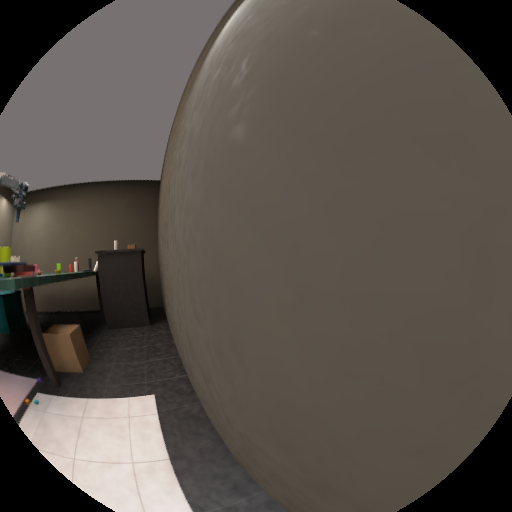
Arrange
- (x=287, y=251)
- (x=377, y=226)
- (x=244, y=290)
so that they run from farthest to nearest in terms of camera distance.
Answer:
1. (x=244, y=290)
2. (x=287, y=251)
3. (x=377, y=226)

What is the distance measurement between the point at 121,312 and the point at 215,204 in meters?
2.27

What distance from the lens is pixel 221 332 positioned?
0.23 m

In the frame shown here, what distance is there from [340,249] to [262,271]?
0.07 m

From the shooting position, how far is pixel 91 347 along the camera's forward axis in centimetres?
100.4

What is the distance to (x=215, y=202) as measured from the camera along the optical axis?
223 mm

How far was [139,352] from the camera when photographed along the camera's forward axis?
1.15m

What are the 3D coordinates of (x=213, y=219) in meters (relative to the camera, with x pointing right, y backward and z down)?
(-0.058, -0.231, -0.050)

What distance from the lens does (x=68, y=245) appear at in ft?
6.01

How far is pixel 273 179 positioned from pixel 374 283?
0.10 m

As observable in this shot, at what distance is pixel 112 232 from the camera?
236.0 cm

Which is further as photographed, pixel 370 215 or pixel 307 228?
pixel 307 228

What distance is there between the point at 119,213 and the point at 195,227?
322.8cm

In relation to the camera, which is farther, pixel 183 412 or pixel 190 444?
pixel 183 412

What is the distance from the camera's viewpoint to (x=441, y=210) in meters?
0.04

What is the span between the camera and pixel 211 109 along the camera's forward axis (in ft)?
0.83

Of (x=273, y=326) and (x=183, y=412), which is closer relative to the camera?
(x=273, y=326)

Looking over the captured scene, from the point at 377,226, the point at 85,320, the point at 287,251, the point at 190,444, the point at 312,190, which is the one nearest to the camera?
the point at 377,226

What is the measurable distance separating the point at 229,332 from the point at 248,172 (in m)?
0.19

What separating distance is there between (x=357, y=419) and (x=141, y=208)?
138.58 inches

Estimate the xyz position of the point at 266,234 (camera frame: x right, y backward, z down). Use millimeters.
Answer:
(8, -134, -16)

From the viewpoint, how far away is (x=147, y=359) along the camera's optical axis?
1063 mm

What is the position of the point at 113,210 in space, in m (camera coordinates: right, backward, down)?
(-2.562, -2.362, -0.818)
